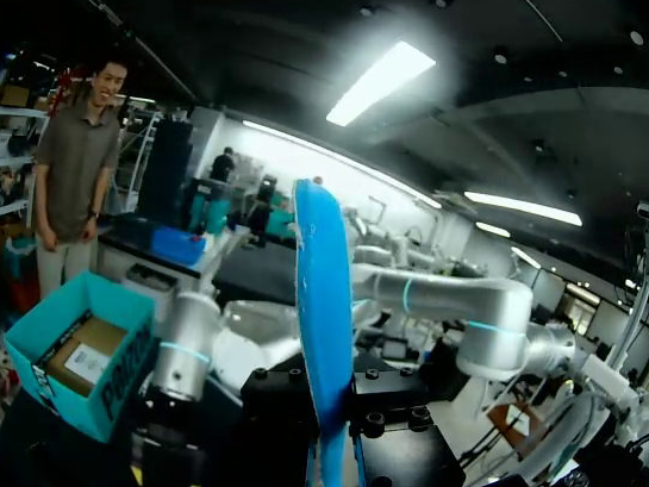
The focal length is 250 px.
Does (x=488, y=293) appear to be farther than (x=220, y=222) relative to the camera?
No

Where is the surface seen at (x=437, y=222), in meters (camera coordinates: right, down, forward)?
(2.586, -0.517, 5.367)

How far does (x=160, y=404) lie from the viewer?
0.905 ft

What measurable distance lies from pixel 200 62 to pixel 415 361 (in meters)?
5.163

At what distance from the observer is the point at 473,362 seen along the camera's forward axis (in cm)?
35.1

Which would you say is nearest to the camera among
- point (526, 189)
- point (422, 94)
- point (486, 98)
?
point (486, 98)

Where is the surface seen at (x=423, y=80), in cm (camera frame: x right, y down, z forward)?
(104.7, -179.9, 217.1)

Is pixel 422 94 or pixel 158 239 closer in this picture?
pixel 158 239

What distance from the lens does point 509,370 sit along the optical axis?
314 millimetres

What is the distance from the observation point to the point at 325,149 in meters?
4.719

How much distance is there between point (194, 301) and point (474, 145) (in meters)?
3.634

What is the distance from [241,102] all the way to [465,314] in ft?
17.027

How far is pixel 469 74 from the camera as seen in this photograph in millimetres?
1710

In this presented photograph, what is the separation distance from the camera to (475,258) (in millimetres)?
5254

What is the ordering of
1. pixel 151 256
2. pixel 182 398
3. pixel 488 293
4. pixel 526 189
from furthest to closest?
pixel 526 189 > pixel 151 256 > pixel 488 293 > pixel 182 398

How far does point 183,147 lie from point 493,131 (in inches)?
125.42

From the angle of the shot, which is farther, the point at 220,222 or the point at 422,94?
the point at 422,94

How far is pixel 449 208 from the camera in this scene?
5225 millimetres

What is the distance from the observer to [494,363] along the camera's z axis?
0.323 m

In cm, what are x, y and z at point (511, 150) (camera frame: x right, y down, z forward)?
(236.5, -123.9, 241.0)

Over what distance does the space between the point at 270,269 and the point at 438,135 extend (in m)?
2.953

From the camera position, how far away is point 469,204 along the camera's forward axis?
181.77 inches

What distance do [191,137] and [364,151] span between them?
3915 millimetres
